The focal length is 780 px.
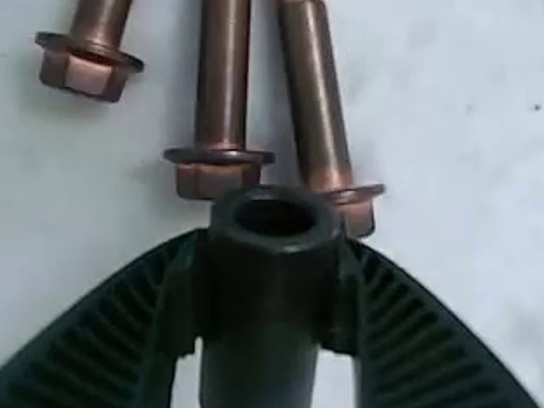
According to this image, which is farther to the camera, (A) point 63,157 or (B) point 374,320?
(A) point 63,157

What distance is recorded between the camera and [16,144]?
0.528ft

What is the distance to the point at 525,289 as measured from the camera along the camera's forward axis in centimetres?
15.9

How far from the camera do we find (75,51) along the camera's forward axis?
0.146 metres

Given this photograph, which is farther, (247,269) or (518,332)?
(518,332)

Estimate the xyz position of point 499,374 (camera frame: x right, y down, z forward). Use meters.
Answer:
(0.028, 0.021, 0.097)

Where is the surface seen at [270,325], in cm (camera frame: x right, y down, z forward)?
(0.0, 1.8, 11.8)

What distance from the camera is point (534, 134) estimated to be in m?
0.157

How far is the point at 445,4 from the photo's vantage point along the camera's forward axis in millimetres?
156

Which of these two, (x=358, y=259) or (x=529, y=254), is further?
(x=529, y=254)

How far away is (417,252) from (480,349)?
59mm

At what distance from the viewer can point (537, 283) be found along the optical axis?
6.24 inches

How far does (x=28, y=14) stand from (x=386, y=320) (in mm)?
100

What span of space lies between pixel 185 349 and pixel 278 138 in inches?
2.17

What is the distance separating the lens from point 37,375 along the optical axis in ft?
0.315

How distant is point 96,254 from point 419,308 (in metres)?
0.077

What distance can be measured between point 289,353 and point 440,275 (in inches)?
1.95

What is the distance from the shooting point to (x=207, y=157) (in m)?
0.148

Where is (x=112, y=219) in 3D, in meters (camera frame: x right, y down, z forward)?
(-0.032, 0.003, 0.161)

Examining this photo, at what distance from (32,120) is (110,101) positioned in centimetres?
1.8

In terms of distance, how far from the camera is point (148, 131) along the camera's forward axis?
6.28 inches
